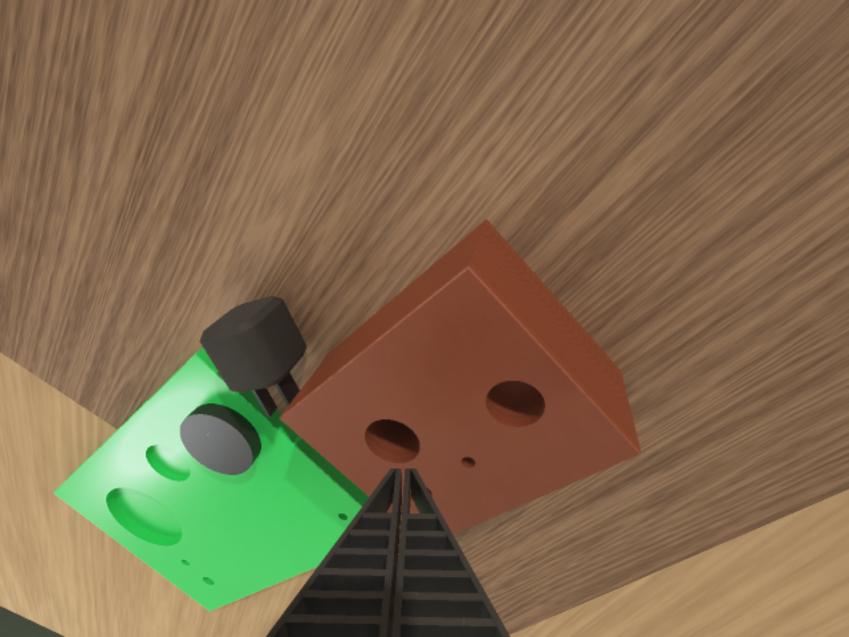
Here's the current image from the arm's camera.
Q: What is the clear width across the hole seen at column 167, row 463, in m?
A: 0.03
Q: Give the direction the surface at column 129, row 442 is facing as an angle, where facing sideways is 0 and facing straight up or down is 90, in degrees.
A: 90
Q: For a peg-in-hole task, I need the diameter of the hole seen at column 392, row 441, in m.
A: 0.02
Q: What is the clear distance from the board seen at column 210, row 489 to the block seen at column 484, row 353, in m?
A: 0.05
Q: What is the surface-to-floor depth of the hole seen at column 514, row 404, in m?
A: 0.01
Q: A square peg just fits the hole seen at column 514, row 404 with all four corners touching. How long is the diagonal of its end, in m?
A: 0.02
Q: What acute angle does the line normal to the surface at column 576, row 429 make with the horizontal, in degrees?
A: 90
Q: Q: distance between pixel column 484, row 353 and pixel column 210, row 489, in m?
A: 0.21
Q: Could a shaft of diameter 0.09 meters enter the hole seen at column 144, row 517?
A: No.
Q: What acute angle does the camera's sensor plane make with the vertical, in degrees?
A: 58
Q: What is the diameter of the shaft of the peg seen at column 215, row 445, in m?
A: 0.04
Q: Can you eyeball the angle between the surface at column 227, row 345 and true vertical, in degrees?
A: 90
